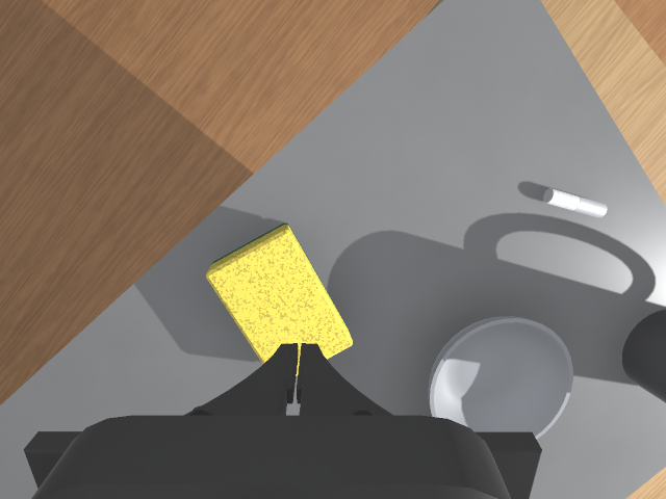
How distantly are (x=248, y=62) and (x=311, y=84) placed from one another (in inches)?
5.00

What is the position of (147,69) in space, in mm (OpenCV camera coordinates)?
(-347, -337, 780)

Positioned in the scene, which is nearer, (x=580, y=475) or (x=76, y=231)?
(x=580, y=475)

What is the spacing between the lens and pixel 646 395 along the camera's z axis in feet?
1.138

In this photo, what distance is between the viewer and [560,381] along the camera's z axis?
11.90 inches

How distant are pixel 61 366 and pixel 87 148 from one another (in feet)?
2.146

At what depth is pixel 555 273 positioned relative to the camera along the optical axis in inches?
12.18

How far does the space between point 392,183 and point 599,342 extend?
21.3 centimetres

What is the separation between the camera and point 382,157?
27.3 cm

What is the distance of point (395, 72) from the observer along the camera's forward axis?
0.262 metres

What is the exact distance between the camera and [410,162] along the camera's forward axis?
27.6cm

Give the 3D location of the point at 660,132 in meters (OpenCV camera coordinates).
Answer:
(0.233, -0.083, 0.298)

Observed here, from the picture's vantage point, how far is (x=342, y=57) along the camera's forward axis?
82.1 cm

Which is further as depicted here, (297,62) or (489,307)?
(297,62)

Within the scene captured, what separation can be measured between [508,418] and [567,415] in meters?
0.063

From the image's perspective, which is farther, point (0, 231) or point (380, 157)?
point (0, 231)

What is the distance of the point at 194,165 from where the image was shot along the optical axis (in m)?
0.830
